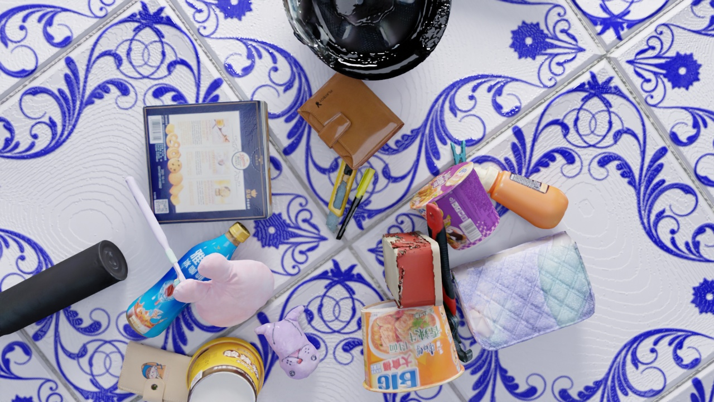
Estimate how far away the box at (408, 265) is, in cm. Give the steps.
Edges: (410, 231), (410, 307)
Actual size ≈ 10.8 cm
Size in the image = 307 - 231 = 76 px
Focal length ≈ 510 px
Depth = focal length × actual size / size in the image = 510 × 10.8 / 76 = 72.5 cm
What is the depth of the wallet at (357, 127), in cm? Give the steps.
Edges: (318, 89), (379, 150)
Actual size ≈ 13.0 cm
Size in the image = √((379 - 318)² + (150 - 89)²) = 86 px
Depth = focal length × actual size / size in the image = 510 × 13.0 / 86 = 77.1 cm
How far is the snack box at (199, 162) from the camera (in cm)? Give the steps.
Edges: (147, 162), (269, 162)
Actual size ≈ 18.7 cm
Size in the image = 269 - 147 = 122 px
Depth = focal length × actual size / size in the image = 510 × 18.7 / 122 = 78.2 cm
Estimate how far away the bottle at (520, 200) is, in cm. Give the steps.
Edges: (474, 169), (568, 203)
Actual size ≈ 15.3 cm
Size in the image = √((568 - 474)² + (203 - 169)²) = 100 px
Depth = focal length × actual size / size in the image = 510 × 15.3 / 100 = 78.0 cm
